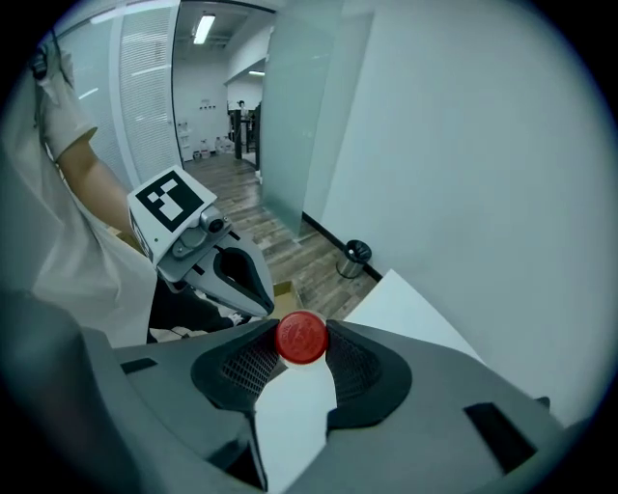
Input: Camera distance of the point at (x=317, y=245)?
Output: 1.59 meters.
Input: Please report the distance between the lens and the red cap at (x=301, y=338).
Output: 0.09 meters.
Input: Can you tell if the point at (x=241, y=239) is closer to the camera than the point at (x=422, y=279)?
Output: Yes.
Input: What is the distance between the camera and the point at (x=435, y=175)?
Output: 0.66 meters.
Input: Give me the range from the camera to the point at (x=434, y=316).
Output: 0.38 meters.
